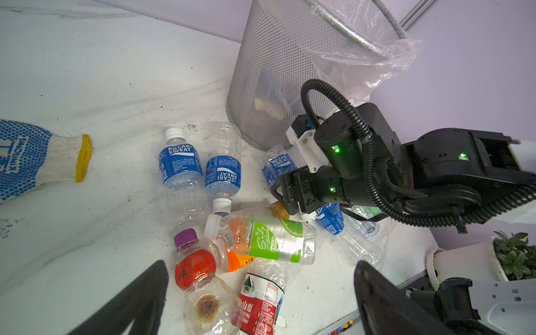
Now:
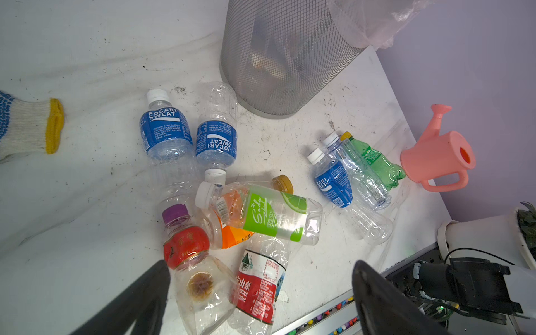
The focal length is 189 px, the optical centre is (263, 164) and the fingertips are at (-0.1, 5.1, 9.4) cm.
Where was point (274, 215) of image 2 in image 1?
[275, 240]
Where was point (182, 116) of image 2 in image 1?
[196, 151]
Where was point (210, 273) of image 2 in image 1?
[216, 295]
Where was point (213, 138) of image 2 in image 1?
[222, 171]
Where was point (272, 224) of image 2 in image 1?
[275, 249]
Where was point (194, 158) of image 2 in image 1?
[204, 188]
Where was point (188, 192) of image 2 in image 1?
[198, 218]
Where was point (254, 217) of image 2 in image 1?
[258, 244]
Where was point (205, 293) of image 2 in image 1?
[212, 314]
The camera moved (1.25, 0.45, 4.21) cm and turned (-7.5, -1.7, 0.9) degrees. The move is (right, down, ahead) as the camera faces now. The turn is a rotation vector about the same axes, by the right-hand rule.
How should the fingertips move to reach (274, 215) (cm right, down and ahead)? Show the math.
Same point in image 1: (275, 240)
Lens distortion: small
Without the rotation = (275, 240) rotated by (7.5, 1.7, -0.9) degrees = (281, 212)
Parallax in x = 281 - 274 = 7 px, too small to triangulate
Estimated depth ≈ 22.9 cm
Right of the camera ≈ 1.3 cm
Down from the camera ≈ 5.8 cm
Offset = (right, down, depth) - fingertips = (1.3, 5.8, 22.9) - (-0.1, 5.1, 9.4) = (1.4, 0.7, 13.5) cm
Is that point where the fingertips would close? no
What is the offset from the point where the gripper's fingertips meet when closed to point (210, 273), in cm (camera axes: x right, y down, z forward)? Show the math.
Same point in image 1: (216, 295)
Lens distortion: small
Without the rotation = (216, 295) rotated by (7.5, 1.7, -0.9) degrees = (227, 261)
Parallax in x = 227 - 210 = 17 px
Pixels from centre = 227 - 263 = -36 px
Depth = (focal length * move right - pixels from centre * move ahead) / parallax = (189 * 1.25 - (-36) * 4.21) / 17 = (236.25 - (-151.56)) / 17 = 387.81 / 17 = 22.8 cm
Right of the camera ≈ -6.4 cm
Down from the camera ≈ 12.3 cm
Offset = (right, down, depth) - fingertips = (-6.4, 12.3, 22.8) - (-0.1, 5.1, 9.4) = (-6.3, 7.2, 13.4) cm
Is that point where the fingertips would close? no
